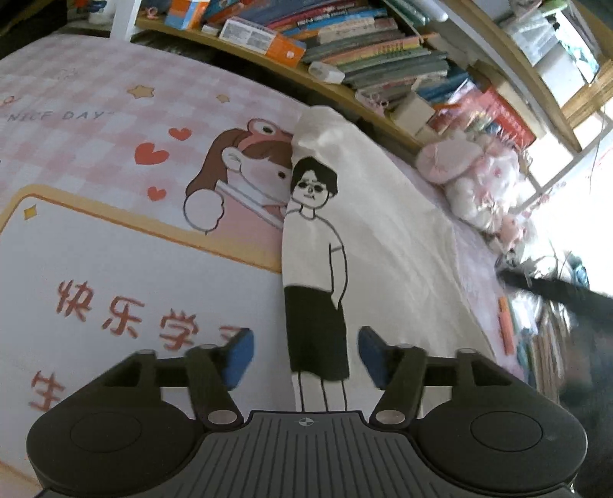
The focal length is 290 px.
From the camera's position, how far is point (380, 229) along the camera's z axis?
289mm

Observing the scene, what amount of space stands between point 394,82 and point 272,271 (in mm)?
467

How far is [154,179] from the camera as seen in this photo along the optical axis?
209mm

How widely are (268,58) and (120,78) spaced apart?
24.0 centimetres

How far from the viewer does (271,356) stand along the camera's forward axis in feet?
0.599

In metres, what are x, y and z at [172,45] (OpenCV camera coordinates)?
(-0.253, -0.410, 0.372)

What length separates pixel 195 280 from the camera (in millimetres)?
186

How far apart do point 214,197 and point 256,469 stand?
0.726ft

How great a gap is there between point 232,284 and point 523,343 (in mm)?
511

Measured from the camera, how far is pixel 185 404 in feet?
0.438

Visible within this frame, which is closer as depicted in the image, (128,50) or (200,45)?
(128,50)

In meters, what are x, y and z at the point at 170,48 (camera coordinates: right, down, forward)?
(-0.254, -0.401, 0.371)

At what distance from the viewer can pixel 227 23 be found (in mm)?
324

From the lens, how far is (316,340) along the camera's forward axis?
19.8 centimetres

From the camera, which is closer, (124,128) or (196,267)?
(196,267)

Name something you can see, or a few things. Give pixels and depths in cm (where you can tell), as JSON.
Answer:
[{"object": "white T-shirt", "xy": [387, 229]}, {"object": "pink checked bed cover", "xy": [95, 126], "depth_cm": 19.9}]

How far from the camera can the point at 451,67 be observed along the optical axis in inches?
17.16

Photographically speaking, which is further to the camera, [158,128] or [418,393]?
[158,128]
